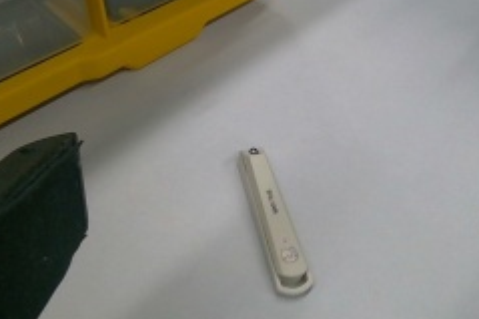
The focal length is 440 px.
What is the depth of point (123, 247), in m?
0.185
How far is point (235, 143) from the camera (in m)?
0.228
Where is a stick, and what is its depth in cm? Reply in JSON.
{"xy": [273, 221], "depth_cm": 18.5}
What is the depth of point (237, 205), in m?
0.203
